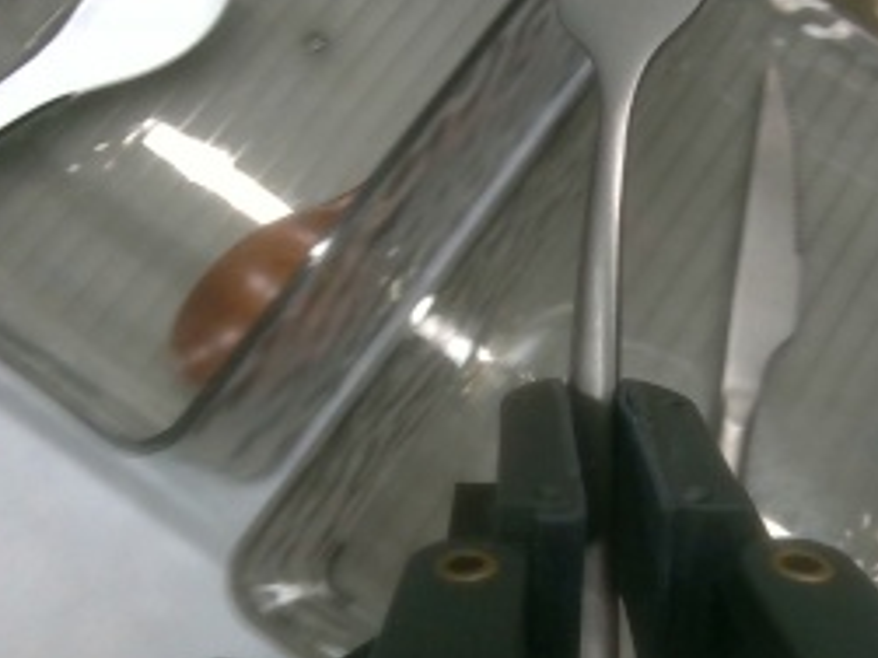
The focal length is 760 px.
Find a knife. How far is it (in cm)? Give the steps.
Location: (767, 264)
Edge pixels: (740, 267), (799, 275)
Size in pixels = √((799 − 740)² + (275 − 267)²) = 60 px
Real size ≈ 1.9 cm
Depth = focal length × real size / size in pixels = 760 × 1.9 / 60 = 24.1 cm
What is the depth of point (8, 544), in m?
0.215
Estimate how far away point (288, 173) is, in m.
0.242
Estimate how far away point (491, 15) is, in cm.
25.9
